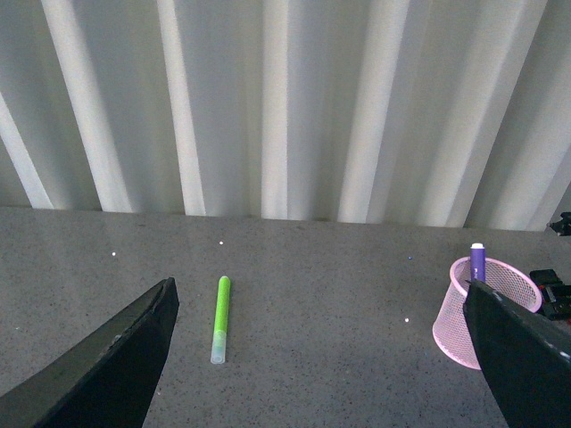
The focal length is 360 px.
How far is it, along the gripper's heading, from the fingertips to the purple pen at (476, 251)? 25.5 cm
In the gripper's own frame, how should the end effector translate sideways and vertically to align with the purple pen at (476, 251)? right: 21.1 cm, then down: 16.5 cm
